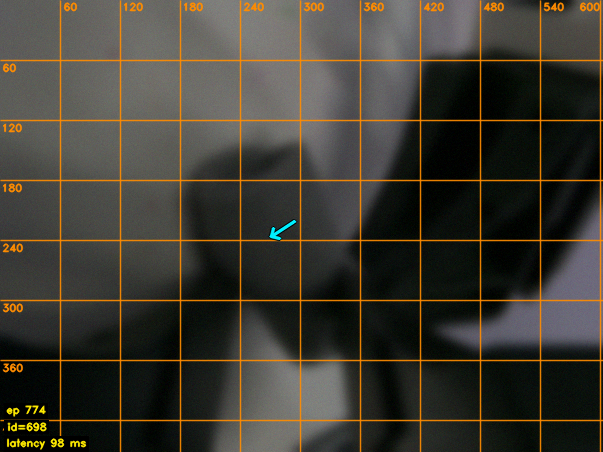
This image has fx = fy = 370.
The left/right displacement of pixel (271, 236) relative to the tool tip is 3 mm left.
